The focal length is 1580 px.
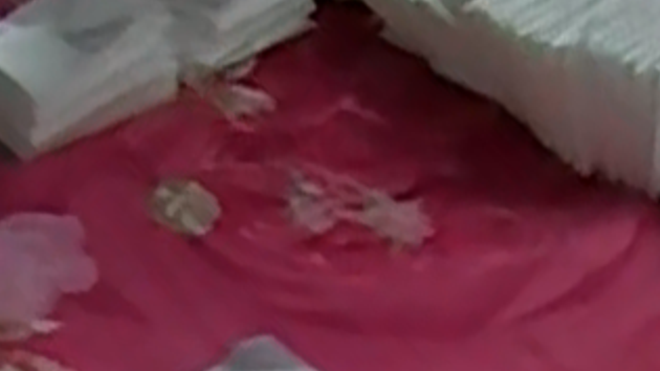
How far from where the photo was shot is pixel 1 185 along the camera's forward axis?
0.676 meters

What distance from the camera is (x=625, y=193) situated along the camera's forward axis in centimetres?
67.5

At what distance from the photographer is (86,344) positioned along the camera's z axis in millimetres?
617

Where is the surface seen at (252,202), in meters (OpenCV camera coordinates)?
(-0.034, 0.007, 0.688)

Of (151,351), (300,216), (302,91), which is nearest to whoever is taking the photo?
(151,351)

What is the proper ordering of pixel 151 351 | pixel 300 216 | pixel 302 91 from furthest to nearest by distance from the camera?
1. pixel 302 91
2. pixel 300 216
3. pixel 151 351

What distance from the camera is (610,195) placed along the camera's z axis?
678mm

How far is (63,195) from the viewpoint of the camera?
0.678 m

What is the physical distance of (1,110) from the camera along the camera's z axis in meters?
0.691

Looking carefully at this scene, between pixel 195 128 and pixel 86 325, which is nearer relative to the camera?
pixel 86 325

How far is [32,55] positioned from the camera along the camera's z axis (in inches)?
27.09

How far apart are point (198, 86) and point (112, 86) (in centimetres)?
4.7

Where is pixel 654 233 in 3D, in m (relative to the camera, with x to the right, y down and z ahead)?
(0.133, 0.020, 0.657)

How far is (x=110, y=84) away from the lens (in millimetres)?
707

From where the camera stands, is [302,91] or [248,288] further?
[302,91]

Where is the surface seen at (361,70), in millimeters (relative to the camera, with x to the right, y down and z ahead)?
(15, -55, 755)

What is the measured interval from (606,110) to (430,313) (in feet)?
0.401

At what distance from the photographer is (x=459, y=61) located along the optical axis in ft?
2.386

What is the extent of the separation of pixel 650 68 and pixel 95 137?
24.2 centimetres

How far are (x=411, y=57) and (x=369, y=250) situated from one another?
0.470 feet

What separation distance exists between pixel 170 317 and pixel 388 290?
0.291 feet

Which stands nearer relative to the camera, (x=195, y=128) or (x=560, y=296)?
(x=560, y=296)

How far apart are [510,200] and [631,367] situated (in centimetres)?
10.5
